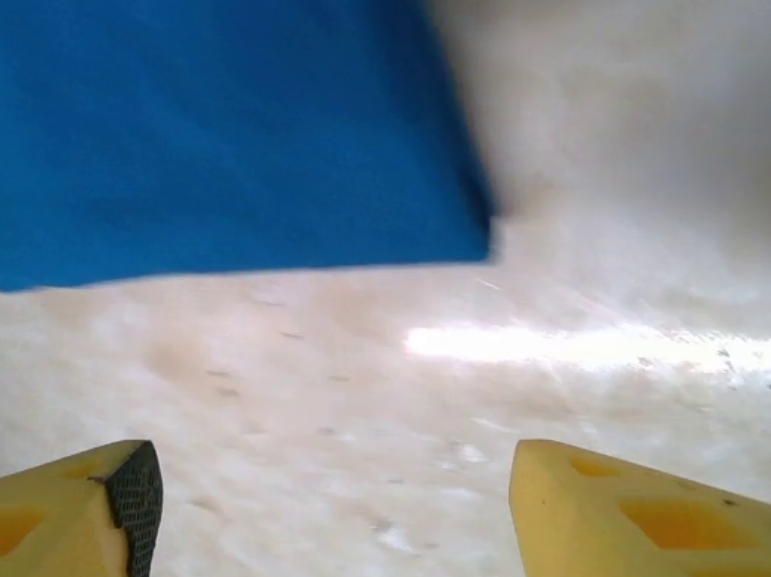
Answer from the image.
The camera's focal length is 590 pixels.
[request] What planar move lines the claw up with the blue cloth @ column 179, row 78, no forward motion in cm?
[reply] That's 4.4 centimeters to the left and 4.3 centimeters up.
[request] how much further forward from the gripper tips to the blue cloth
[cm]
[reply] Around 10.6 centimeters forward.
